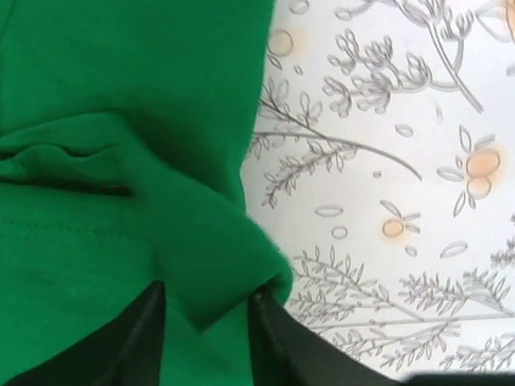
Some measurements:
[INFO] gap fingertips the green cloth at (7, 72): 102 millimeters
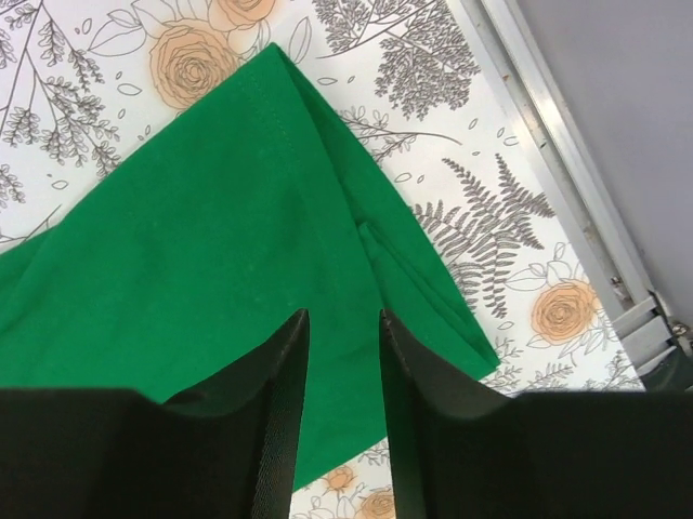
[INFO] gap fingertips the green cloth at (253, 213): 85 millimeters
